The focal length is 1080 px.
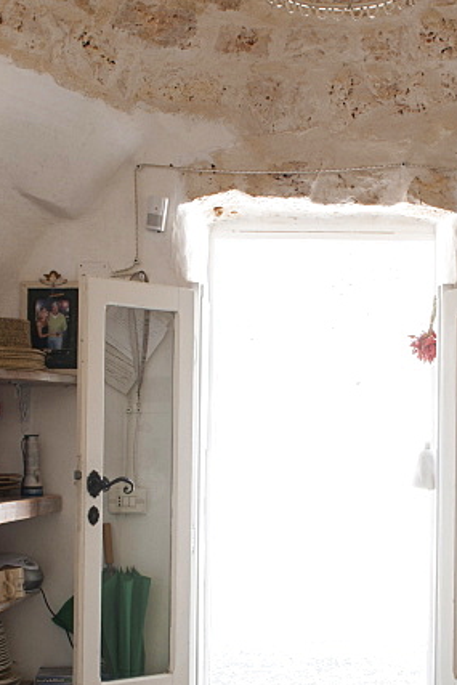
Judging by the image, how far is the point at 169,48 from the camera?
13.3 ft

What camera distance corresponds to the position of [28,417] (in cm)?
418

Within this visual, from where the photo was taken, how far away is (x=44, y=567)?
4.14m

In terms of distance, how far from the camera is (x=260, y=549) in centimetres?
754

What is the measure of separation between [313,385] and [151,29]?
3.99 meters

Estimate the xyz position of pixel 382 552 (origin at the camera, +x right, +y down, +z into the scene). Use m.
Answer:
(1.08, 1.48, 7.43)

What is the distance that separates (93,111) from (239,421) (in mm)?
3880

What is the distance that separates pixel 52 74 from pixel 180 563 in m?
1.81

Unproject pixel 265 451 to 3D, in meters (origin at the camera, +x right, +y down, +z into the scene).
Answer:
(0.26, 0.78, 7.63)

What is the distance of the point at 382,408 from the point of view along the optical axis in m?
7.62

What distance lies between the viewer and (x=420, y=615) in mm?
6937

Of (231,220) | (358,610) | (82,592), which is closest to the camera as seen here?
(82,592)

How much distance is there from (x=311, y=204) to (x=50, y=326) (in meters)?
1.12

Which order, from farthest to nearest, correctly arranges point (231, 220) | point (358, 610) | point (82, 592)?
point (358, 610) → point (231, 220) → point (82, 592)

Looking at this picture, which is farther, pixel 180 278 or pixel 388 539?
pixel 388 539

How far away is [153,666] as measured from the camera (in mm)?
3992

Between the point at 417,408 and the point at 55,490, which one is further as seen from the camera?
the point at 417,408

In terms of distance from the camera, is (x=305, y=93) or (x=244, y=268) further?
(x=244, y=268)

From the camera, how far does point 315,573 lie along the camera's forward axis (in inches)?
291

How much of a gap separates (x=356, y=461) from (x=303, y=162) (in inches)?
148

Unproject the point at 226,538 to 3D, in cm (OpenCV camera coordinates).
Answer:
(-1, 139, 758)

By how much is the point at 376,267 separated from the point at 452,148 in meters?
3.39

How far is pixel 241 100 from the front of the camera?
4.20m
